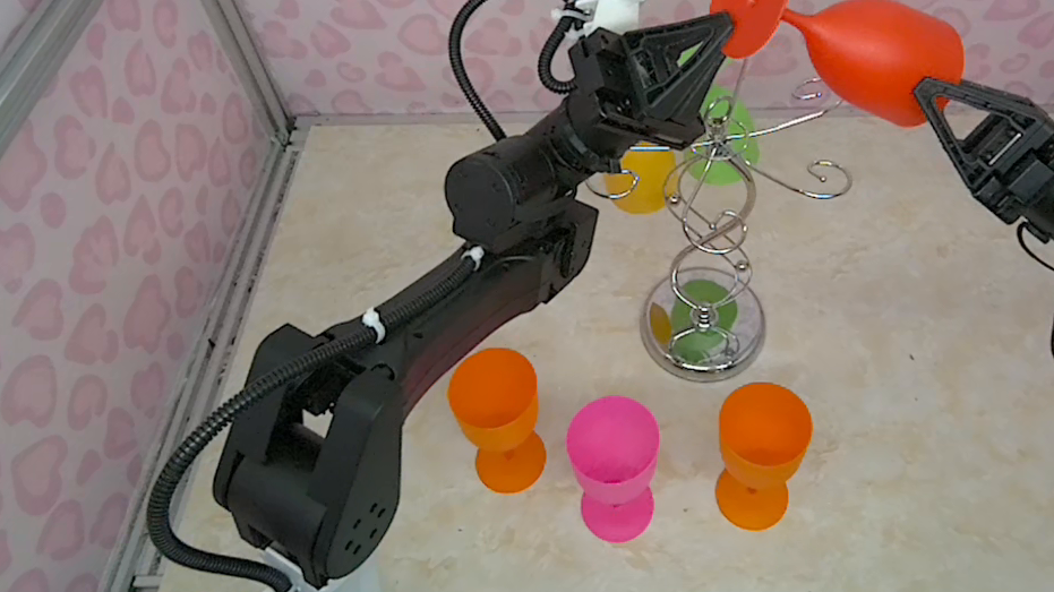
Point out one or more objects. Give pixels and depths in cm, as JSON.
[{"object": "pink wine glass", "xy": [616, 470], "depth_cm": 73.0}]
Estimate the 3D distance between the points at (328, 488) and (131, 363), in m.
0.61
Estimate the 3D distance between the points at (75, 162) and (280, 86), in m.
0.38
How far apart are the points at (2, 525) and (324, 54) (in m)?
0.66
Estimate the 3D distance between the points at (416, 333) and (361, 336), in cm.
3.2
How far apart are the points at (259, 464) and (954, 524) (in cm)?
68.1
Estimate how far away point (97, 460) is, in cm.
88.1
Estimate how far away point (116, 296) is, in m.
0.91
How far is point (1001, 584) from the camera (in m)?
0.83
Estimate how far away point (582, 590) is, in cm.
82.9
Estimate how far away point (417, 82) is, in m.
1.21
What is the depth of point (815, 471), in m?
0.90
